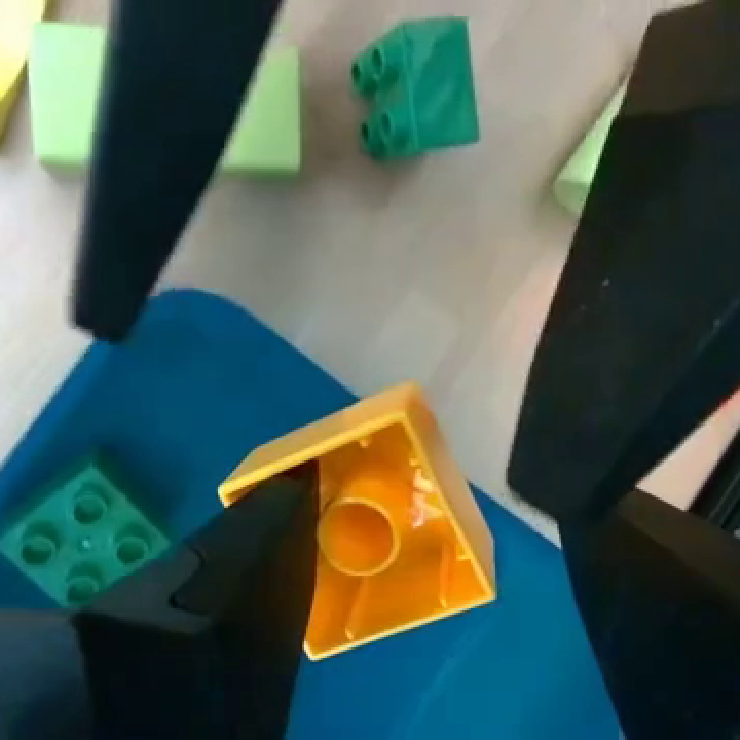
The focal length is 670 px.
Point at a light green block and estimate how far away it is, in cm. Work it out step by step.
Pixel: (568, 194)
Edge pixels: (563, 205), (623, 86)
Apparent size = √((623 - 563)² + (205 - 86)²) = 133 px
Actual size ≈ 4.4 cm
Depth = focal length · actual size / apparent size = 670 · 4.4 / 133 = 22.2 cm
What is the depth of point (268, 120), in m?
0.160
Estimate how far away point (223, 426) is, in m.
0.203
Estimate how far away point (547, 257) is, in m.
0.232
